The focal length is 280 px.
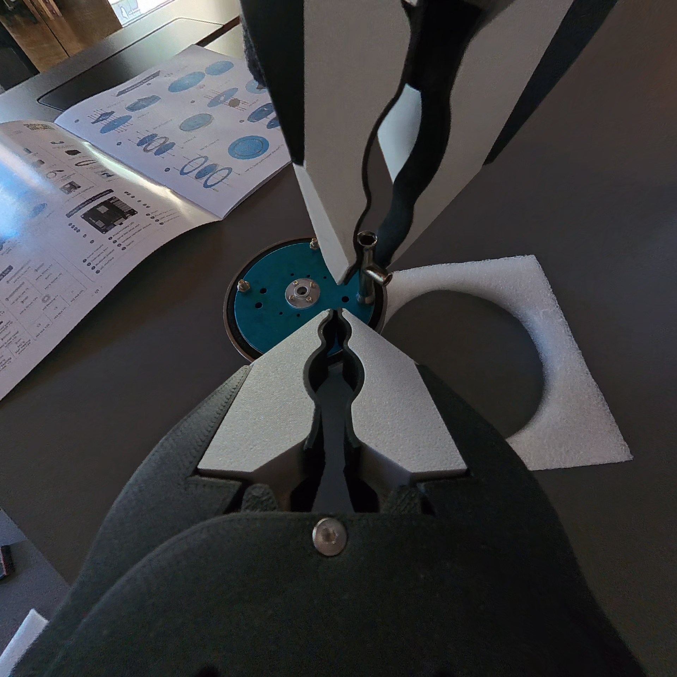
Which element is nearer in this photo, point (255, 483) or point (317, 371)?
point (255, 483)

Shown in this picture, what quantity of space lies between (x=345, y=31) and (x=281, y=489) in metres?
0.11

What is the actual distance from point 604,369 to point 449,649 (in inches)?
7.00

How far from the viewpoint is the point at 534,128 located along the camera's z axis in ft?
0.83

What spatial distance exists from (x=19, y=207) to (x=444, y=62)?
1.099 ft

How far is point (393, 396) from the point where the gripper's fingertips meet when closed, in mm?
77

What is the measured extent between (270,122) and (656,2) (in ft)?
1.59

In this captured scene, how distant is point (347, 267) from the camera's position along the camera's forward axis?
0.12m

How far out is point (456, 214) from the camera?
0.706ft

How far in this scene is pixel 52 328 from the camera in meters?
0.19

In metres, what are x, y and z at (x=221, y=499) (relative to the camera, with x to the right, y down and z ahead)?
(-0.025, 0.034, 0.059)

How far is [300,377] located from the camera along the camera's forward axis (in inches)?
3.59

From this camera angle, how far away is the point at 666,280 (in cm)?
17.7

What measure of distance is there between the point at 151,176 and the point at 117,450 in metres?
0.24

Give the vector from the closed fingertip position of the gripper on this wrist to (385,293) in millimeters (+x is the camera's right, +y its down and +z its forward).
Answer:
(27, -11, 5)

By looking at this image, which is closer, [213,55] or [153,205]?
[153,205]

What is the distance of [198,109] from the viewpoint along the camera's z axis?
31.3 cm

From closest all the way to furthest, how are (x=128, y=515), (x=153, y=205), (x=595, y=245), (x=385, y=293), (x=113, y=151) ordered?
(x=128, y=515) < (x=385, y=293) < (x=595, y=245) < (x=153, y=205) < (x=113, y=151)

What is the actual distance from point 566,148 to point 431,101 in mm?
240

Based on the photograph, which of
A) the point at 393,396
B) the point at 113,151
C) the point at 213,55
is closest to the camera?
the point at 393,396

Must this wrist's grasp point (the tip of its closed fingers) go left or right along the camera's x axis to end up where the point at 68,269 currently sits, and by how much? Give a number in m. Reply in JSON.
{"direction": "left", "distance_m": 0.193}

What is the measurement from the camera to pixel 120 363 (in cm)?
18.1

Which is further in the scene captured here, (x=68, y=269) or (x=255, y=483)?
(x=68, y=269)

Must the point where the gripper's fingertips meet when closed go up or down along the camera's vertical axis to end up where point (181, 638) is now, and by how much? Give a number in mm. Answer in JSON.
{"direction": "down", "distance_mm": 56}

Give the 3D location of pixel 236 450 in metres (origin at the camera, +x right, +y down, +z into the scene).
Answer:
(-0.025, 0.027, 0.069)

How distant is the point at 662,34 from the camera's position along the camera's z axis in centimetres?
30.6

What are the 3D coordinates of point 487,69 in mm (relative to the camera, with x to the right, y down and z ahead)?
(40, -72, 76)
